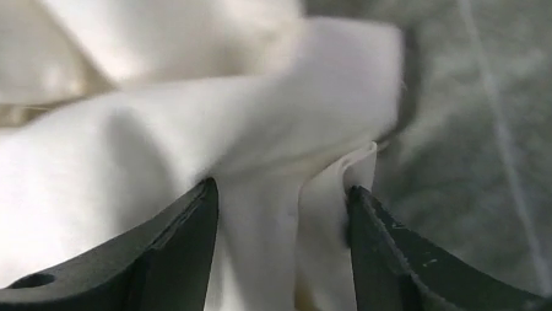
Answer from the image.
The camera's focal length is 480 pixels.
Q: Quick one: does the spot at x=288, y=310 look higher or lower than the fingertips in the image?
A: lower
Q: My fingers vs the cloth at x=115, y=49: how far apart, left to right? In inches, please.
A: left: 1.8 inches
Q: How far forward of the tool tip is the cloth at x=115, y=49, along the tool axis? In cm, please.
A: 1.9 centimetres
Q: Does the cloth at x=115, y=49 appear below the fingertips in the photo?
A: no
